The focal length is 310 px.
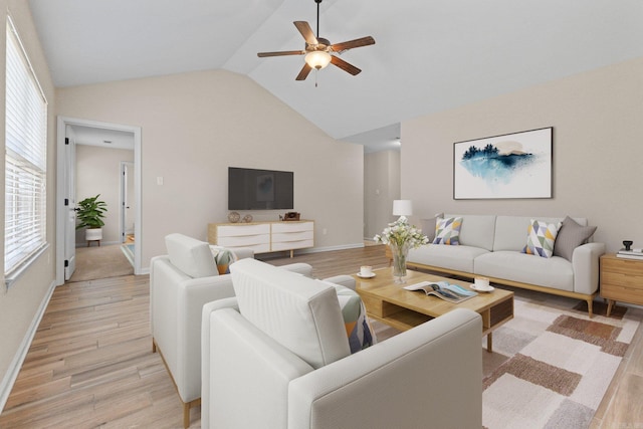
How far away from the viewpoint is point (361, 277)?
263 centimetres

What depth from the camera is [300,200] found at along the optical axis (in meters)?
6.20

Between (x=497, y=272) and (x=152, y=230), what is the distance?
4.58 meters

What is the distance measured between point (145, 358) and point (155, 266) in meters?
0.63

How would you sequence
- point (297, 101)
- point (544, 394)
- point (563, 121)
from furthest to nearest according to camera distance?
point (297, 101), point (563, 121), point (544, 394)

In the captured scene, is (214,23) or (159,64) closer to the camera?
(214,23)

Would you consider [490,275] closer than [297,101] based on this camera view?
Yes

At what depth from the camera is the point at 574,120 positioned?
3.55 m

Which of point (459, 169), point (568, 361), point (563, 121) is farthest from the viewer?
point (459, 169)

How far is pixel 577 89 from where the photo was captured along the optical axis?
3.51 m

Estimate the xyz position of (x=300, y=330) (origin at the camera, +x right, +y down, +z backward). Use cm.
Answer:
(-6, 31, -83)

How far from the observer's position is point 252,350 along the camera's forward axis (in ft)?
2.99

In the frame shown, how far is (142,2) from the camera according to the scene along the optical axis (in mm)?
2602

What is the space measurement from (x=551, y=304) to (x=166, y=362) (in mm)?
3455

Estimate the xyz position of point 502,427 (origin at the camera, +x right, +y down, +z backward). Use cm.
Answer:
(83, 98, -142)

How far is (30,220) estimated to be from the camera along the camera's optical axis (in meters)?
2.57

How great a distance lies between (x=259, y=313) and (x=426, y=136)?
4779 millimetres

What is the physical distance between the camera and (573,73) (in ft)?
11.5

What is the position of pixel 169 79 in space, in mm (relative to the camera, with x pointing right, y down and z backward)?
(-2283, -2019, -4648)

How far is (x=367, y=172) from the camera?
28.3 ft

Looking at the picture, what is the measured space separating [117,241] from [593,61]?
9.72m

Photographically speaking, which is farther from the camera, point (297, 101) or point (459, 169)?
point (297, 101)

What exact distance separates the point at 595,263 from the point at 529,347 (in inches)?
53.5
